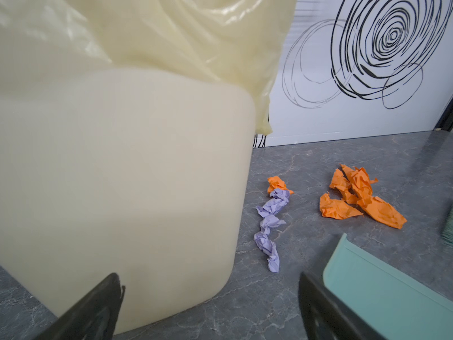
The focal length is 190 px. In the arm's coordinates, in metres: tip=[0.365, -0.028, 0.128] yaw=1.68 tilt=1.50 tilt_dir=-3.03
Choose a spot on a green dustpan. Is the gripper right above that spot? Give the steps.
Green dustpan: at (399, 307)
Where the gripper would land: below the picture
Error right in the picture ≈ 0.198 m
Error up in the picture ≈ 0.047 m
Picture right, in the arm's axes = (cos(yaw), sin(yaw)) = (cos(1.68), sin(1.68)) = (-0.109, 0.994)
Picture up, in the arm's axes = (-sin(yaw), cos(yaw)) = (-0.994, -0.109)
Move = error right × picture right + error up × picture up = 0.198 × (-0.109, 0.994) + 0.047 × (-0.994, -0.109) = (-0.068, 0.192) m
New position = tip + move = (0.365, -0.028) + (-0.068, 0.192) = (0.297, 0.164) m
Distance to move = √((-0.068)² + 0.192²) = 0.204 m
Lined up (within 0.02 m)? 0.204 ≥ 0.02, so no
